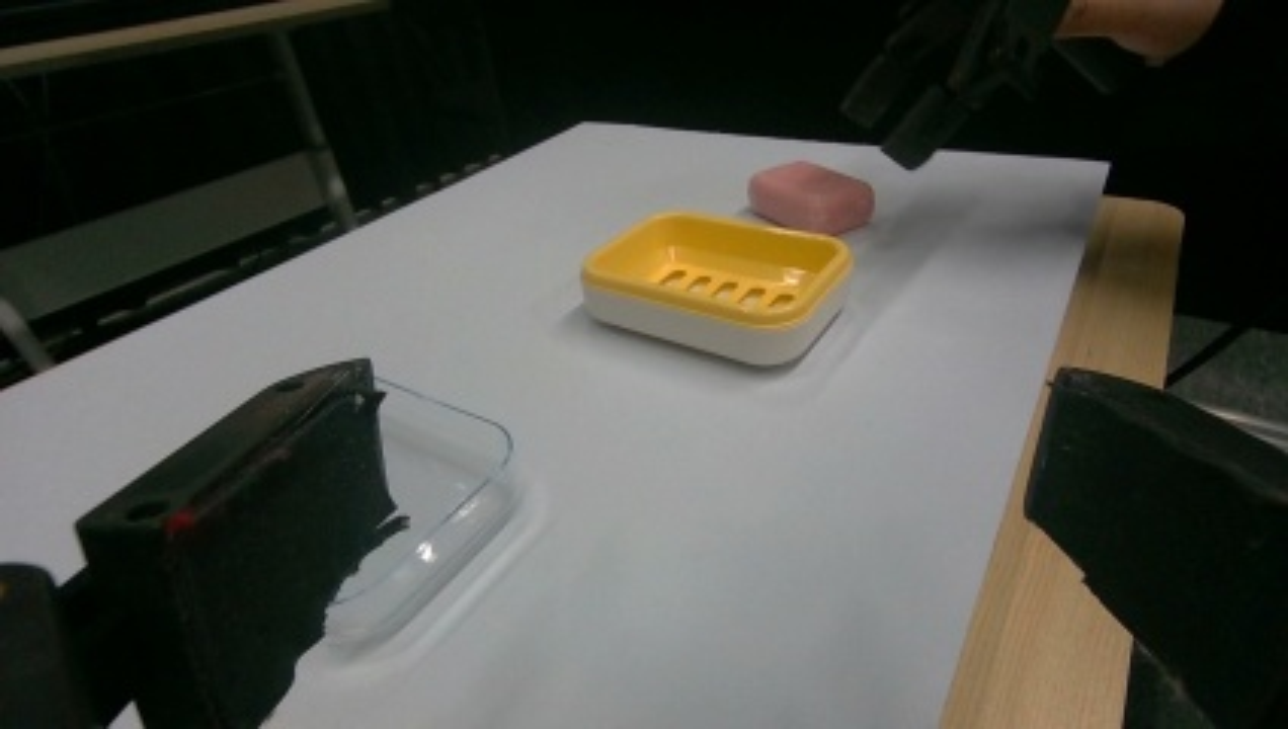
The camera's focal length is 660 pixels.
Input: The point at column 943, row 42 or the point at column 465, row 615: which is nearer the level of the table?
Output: It's the point at column 465, row 615.
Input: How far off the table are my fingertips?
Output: I'd estimate 120 mm.
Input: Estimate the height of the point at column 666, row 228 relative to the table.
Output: Its height is 32 mm.
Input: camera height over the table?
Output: It's 191 mm up.
